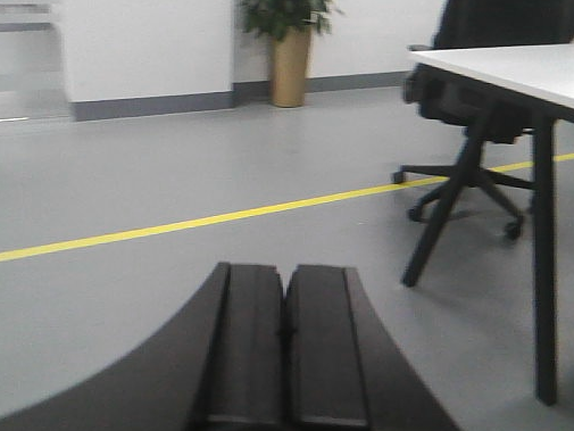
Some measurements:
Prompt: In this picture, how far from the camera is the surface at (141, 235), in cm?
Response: Around 201.7 centimetres.

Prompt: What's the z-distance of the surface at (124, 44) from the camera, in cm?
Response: Around 309.0 centimetres.

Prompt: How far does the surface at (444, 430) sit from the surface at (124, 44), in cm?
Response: Around 330.6 centimetres.

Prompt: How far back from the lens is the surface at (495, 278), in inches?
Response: Around 73.6 inches.

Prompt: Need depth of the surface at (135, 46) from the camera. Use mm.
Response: Around 3106 millimetres.

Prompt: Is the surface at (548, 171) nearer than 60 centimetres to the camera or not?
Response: No.

